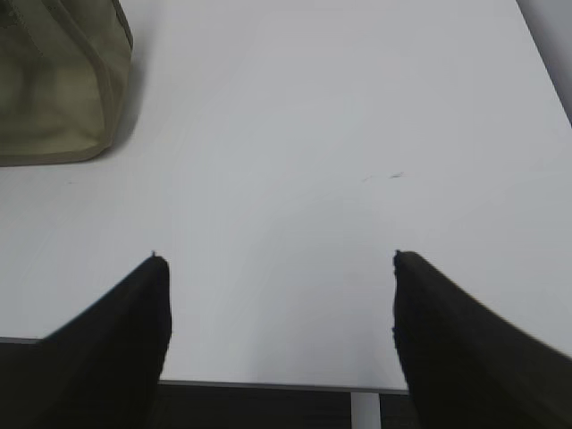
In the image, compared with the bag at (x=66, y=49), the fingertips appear lower.
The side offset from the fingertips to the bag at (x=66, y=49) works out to 17 centimeters left.
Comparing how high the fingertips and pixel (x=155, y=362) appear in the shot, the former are higher.
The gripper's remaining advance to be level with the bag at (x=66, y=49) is 27 centimeters.
